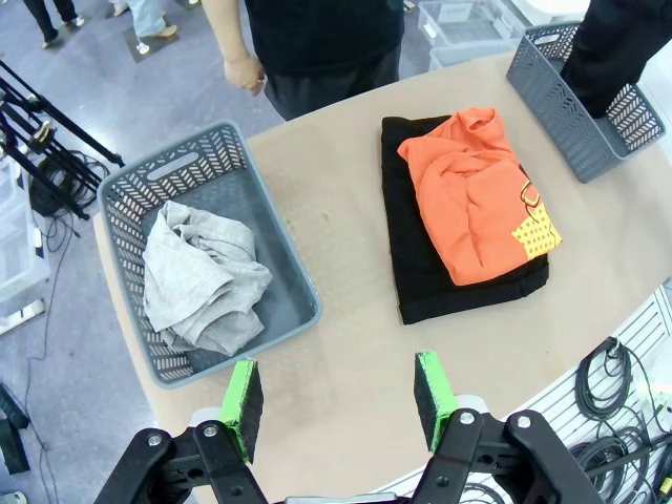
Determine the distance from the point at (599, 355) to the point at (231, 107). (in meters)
1.71 meters.
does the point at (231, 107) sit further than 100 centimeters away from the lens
Yes.
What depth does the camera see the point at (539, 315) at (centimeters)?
55 centimeters.
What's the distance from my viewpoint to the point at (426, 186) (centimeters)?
52 centimeters.
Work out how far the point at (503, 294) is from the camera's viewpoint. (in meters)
0.53 meters.
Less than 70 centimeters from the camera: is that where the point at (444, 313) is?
Yes.
